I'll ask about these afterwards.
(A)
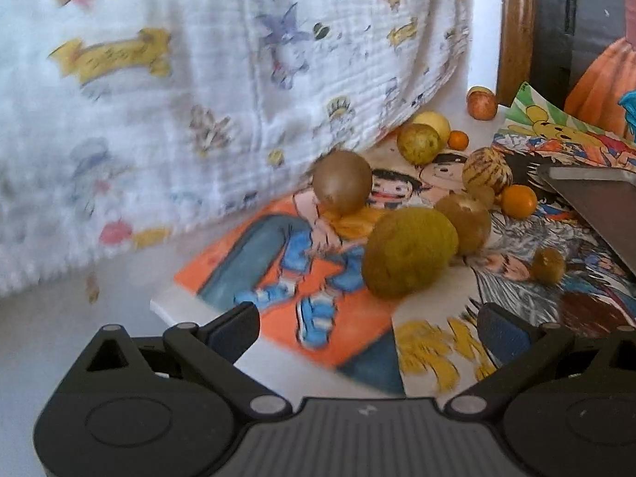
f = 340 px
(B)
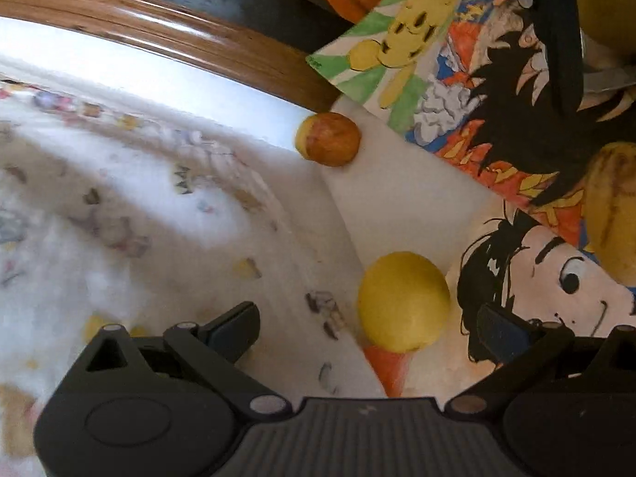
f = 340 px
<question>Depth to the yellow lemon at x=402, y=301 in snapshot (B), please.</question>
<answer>7.2 in</answer>
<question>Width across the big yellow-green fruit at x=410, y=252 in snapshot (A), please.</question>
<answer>2.4 in</answer>
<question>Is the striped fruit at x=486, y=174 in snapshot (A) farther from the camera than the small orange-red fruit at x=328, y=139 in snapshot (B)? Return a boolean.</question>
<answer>False</answer>
